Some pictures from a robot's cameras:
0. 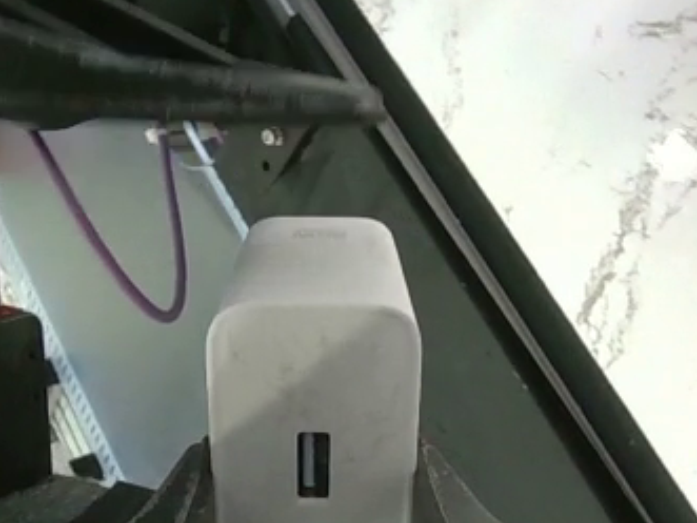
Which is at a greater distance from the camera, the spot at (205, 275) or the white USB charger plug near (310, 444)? The spot at (205, 275).
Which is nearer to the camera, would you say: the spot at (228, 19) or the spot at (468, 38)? The spot at (468, 38).
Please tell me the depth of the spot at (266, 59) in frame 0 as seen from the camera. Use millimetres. 440 millimetres.
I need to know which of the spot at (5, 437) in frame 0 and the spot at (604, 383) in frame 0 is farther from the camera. The spot at (604, 383) in frame 0.
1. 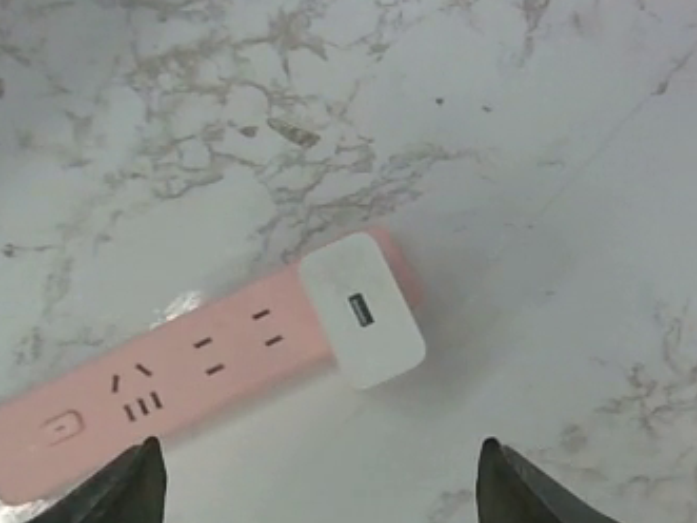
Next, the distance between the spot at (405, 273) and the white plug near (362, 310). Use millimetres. 75 millimetres.
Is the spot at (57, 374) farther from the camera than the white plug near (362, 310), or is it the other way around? The spot at (57, 374).
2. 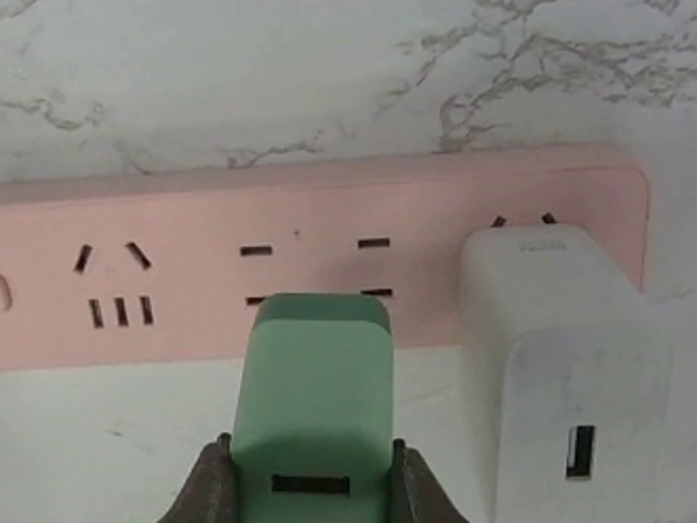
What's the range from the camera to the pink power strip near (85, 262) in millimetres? 198 millimetres.
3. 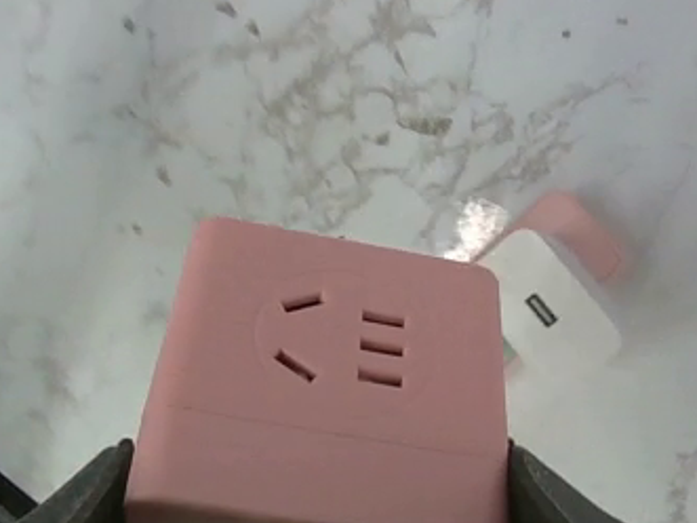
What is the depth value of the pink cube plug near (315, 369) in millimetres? 133 millimetres.
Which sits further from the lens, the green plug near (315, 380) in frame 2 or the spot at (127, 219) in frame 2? The spot at (127, 219) in frame 2.
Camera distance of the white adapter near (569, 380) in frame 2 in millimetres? 147 millimetres.
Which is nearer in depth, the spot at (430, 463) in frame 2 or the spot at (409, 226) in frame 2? The spot at (409, 226) in frame 2.
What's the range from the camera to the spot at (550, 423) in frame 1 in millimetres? 371 millimetres.
